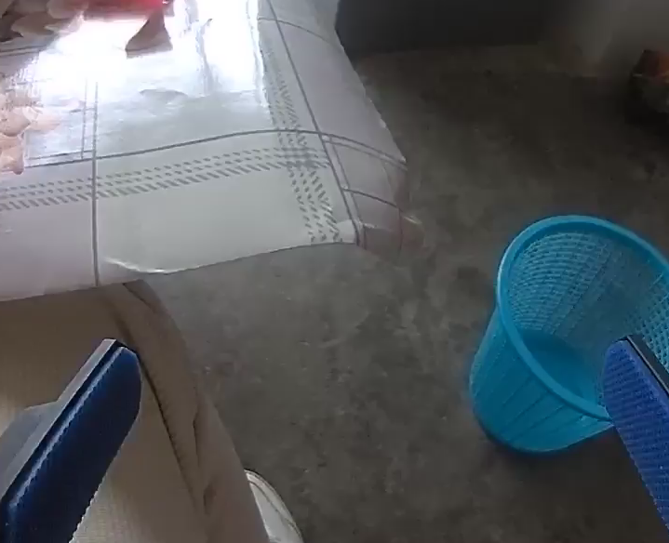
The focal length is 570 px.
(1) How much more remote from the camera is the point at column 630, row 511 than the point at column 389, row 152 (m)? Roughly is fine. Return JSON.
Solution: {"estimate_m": 0.35}
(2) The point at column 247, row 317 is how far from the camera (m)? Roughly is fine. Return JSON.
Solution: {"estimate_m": 0.73}
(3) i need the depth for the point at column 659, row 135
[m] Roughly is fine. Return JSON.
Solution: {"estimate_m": 1.11}
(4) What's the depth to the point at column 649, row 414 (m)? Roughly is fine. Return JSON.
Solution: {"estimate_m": 0.09}
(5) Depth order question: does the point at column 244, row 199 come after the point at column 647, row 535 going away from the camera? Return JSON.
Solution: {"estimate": false}
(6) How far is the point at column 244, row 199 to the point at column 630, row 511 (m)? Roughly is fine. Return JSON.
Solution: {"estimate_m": 0.67}
